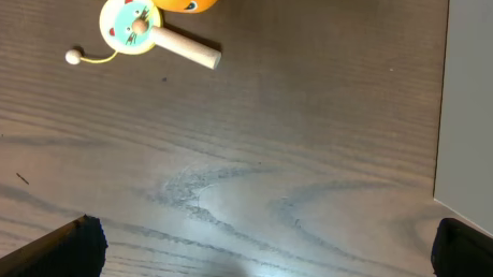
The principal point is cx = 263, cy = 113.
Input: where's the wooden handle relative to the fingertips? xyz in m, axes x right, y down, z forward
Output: [-0.071, -0.090, 0.182]
